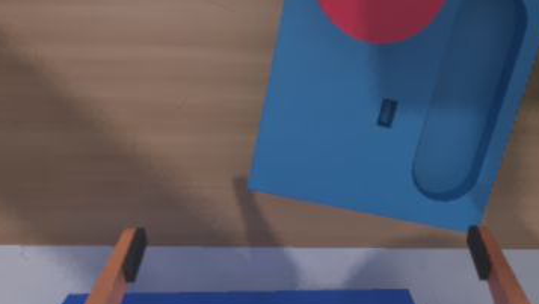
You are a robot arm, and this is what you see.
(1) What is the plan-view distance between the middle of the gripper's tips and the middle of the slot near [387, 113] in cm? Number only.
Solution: 4
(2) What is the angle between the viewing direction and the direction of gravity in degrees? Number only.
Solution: 15
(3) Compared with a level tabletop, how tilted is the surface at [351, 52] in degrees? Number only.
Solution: 0
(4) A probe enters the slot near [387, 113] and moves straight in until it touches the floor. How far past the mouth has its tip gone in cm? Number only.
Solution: 1
